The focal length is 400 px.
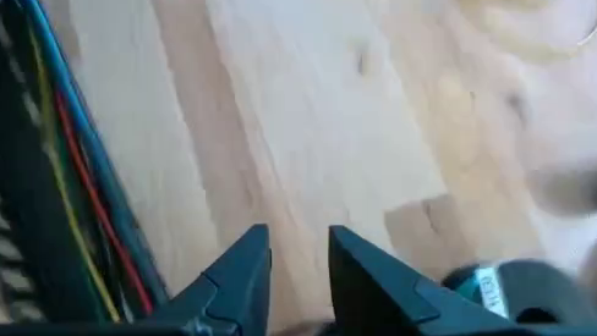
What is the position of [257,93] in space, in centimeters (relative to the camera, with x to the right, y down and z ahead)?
(-2.4, -4.2, 22.4)

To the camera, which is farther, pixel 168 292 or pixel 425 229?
pixel 425 229

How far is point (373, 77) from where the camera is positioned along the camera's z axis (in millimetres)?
245

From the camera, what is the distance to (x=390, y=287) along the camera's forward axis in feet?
0.231

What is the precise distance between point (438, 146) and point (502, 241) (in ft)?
0.207

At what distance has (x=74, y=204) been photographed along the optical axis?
182 mm

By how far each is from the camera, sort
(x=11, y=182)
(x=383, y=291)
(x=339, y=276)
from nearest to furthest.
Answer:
1. (x=383, y=291)
2. (x=339, y=276)
3. (x=11, y=182)

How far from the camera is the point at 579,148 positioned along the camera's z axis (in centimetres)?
26.1

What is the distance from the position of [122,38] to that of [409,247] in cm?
19.6

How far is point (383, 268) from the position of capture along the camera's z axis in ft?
0.258

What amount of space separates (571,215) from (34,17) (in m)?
0.327

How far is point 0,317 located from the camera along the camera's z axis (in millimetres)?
162

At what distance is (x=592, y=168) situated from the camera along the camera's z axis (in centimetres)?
25.9

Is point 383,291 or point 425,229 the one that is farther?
point 425,229

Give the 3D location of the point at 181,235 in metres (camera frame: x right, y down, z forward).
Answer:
(-0.058, 0.033, 0.191)

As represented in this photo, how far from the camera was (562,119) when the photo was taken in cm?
26.6

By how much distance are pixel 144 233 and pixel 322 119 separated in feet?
0.374
